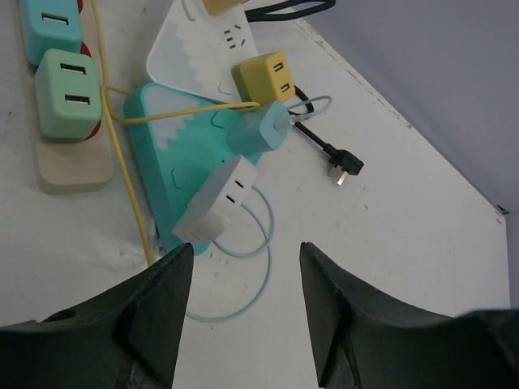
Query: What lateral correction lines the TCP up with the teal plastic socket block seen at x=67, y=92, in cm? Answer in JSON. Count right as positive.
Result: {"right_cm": -9.9}
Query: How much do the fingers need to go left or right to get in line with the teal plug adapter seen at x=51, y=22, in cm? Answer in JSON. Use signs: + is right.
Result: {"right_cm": -10.9}
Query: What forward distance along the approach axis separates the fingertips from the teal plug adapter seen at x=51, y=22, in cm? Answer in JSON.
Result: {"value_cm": 10.8}
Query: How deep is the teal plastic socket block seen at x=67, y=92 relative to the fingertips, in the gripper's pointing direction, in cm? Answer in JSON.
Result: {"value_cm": 7.7}
